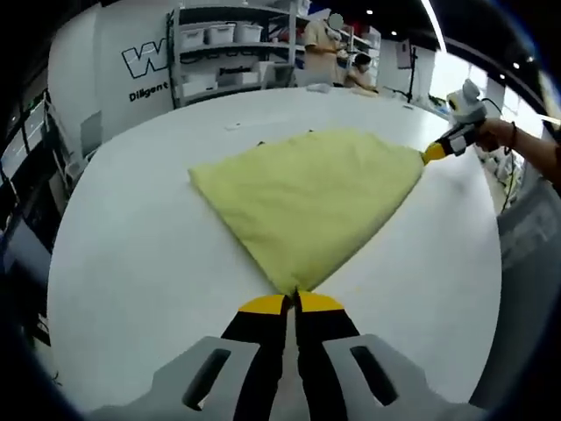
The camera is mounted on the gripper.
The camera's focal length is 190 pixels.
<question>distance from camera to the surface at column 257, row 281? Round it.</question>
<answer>Estimated at 17 centimeters.</answer>
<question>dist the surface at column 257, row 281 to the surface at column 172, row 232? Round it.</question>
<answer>They're about 13 centimeters apart.</answer>
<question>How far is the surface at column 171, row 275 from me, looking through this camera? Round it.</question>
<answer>16 centimeters or so.</answer>
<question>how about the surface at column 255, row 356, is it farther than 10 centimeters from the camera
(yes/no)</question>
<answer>No.</answer>
